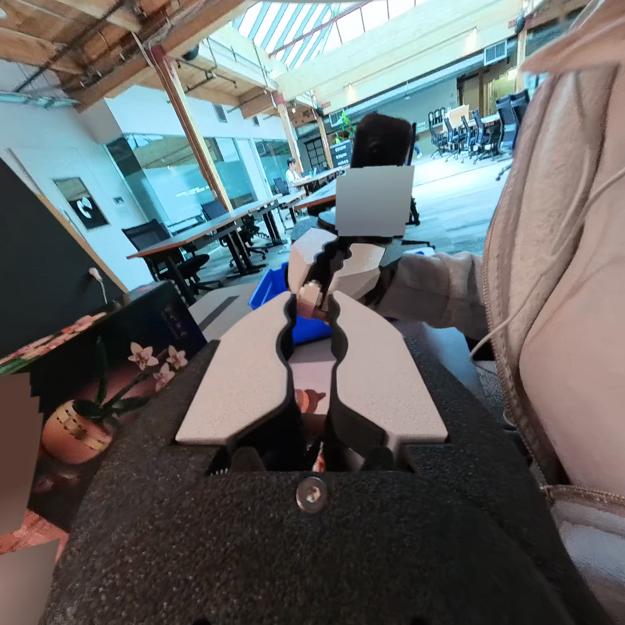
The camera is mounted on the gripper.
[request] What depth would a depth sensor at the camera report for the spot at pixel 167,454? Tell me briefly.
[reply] I'd say 0.060 metres.
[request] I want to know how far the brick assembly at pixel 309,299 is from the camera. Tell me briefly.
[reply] Close to 0.135 metres.
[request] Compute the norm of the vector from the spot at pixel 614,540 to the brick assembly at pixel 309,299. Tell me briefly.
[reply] It's about 0.191 metres.
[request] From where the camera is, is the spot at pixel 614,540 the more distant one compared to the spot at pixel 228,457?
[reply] yes
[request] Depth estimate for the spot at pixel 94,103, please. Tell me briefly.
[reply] I'd estimate 4.038 metres.
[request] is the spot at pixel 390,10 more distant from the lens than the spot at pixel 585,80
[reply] yes
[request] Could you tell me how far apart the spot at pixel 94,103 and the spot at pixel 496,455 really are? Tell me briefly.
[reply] roughly 6.161 metres
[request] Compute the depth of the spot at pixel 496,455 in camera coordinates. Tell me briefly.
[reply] Close to 0.059 metres.
